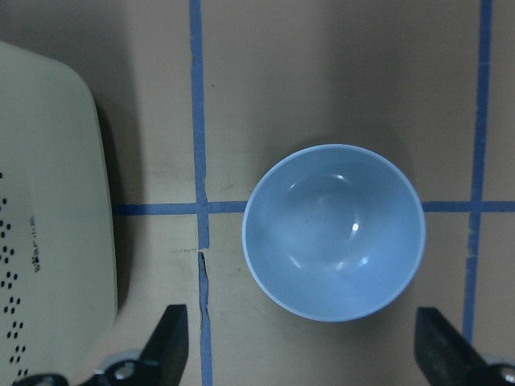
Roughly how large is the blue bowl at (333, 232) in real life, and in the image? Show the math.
Real size ≈ 13.7 cm
Edge pixels: (242, 232), (424, 232)
Size in pixels = 424 − 242 = 182 px
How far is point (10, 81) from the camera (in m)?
0.216
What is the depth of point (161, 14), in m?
0.314
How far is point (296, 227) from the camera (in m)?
0.333
